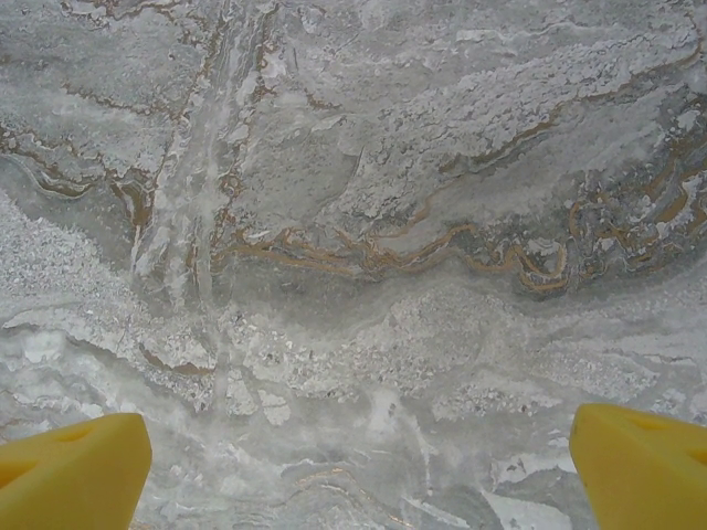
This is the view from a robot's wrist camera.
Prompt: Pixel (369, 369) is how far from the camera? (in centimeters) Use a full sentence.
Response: In camera coordinates, pixel (369, 369) has a depth of 17.7 centimeters.

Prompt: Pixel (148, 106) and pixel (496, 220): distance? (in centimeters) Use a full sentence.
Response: A string stretched from pixel (148, 106) to pixel (496, 220) would measure 17.4 centimeters.

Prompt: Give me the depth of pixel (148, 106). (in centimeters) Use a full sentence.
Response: The camera is separated from pixel (148, 106) by 21.1 centimeters.

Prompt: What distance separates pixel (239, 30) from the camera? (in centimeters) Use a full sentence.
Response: The distance from the camera to pixel (239, 30) is 20.5 centimeters.

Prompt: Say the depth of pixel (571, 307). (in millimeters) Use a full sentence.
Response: In camera coordinates, pixel (571, 307) has a depth of 164 millimeters.

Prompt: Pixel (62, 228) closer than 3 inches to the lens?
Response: nope

